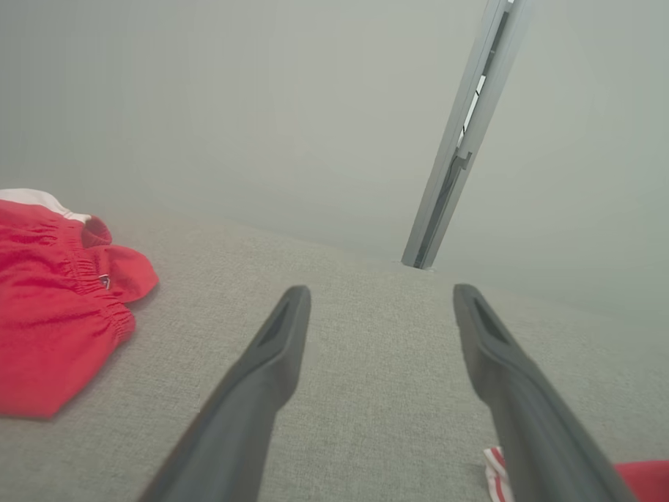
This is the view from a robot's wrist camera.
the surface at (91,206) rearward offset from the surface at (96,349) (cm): 19.6
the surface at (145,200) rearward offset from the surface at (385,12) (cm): 21.3
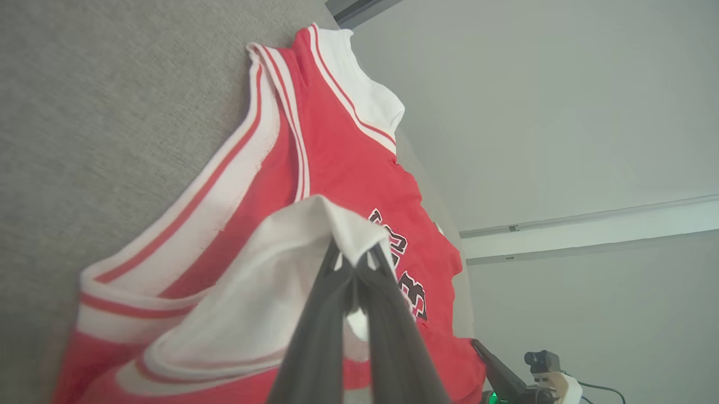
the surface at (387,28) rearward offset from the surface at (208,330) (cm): 47.1
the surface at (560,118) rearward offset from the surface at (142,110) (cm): 58.5
